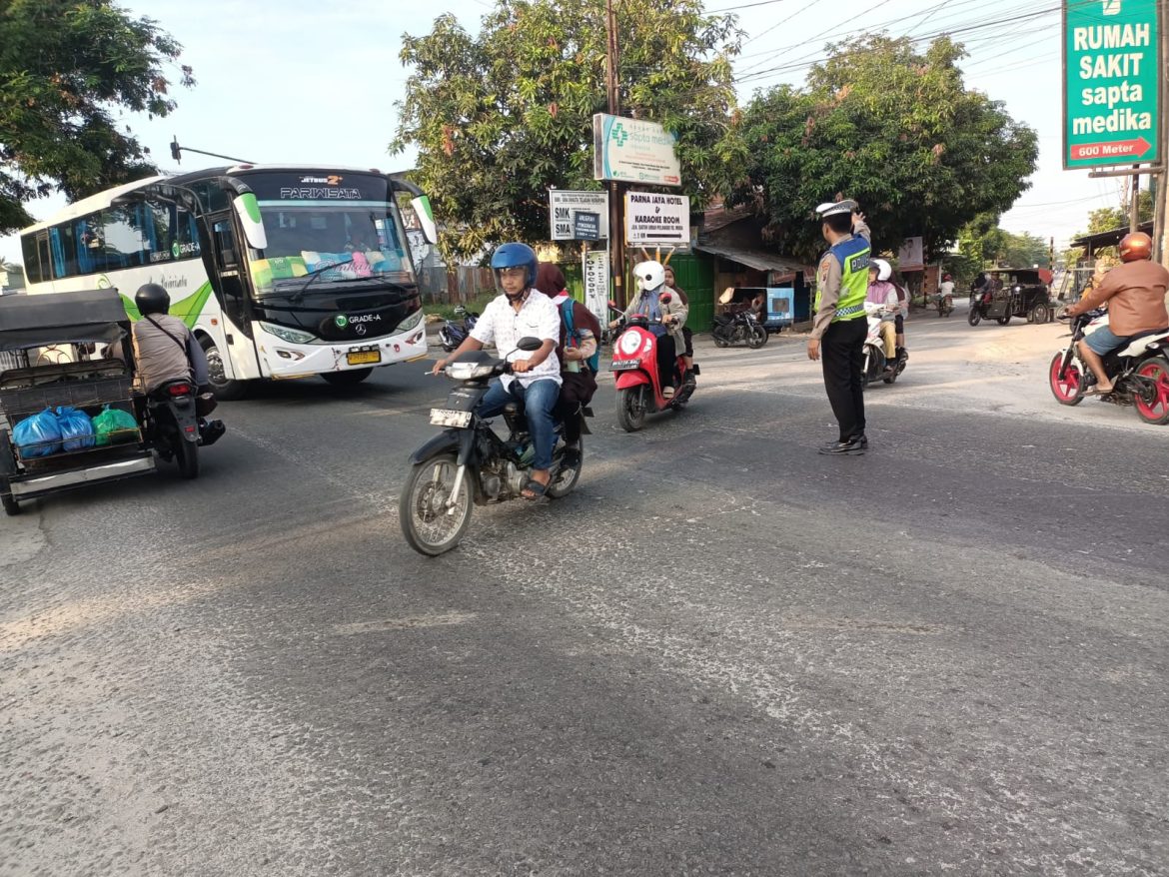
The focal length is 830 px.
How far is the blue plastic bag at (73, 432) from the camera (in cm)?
619.1
